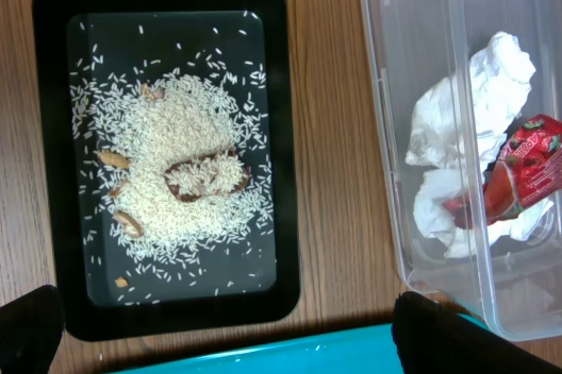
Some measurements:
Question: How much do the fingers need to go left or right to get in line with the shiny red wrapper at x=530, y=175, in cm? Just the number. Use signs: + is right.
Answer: +26.5

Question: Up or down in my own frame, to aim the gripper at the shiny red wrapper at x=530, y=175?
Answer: down

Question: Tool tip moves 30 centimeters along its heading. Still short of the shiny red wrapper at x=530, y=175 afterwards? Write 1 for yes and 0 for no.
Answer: 0

